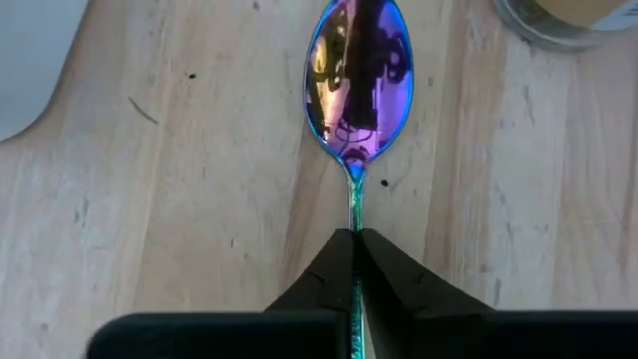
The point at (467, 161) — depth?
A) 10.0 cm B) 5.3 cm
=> A
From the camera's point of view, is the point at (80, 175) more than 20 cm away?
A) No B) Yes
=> A
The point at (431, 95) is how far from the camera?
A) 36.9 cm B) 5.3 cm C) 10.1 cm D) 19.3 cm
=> C
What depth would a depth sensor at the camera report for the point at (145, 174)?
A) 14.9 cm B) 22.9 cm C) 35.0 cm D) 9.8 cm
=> D
